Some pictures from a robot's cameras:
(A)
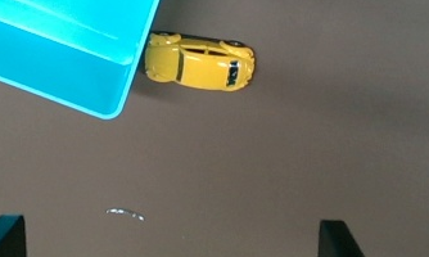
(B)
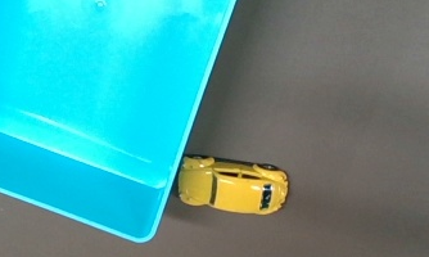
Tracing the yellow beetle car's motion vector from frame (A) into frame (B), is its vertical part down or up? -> down
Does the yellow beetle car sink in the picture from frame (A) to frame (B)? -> yes
